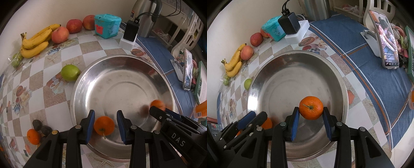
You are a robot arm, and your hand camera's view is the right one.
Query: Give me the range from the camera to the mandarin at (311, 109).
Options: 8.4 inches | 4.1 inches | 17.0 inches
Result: 4.1 inches
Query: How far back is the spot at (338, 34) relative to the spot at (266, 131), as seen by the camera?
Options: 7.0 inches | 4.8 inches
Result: 4.8 inches
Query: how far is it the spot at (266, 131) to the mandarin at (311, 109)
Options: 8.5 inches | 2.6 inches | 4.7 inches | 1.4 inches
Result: 2.6 inches
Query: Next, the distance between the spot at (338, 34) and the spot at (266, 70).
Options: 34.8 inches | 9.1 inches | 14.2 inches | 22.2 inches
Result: 9.1 inches
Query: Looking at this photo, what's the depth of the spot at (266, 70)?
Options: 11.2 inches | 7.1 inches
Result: 7.1 inches
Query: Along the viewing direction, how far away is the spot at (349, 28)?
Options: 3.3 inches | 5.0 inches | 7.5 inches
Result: 7.5 inches
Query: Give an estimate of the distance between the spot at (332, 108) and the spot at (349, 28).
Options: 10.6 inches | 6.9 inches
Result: 10.6 inches
